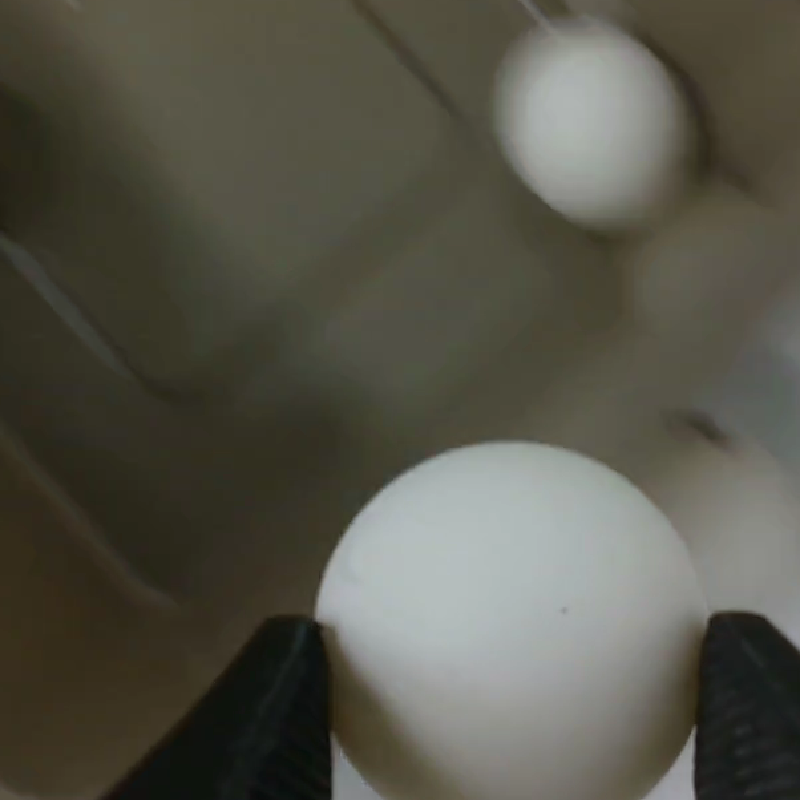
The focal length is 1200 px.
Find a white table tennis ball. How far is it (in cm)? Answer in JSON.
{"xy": [508, 601], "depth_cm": 10.5}
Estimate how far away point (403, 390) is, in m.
0.28
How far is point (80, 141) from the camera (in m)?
0.28
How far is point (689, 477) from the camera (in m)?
0.27
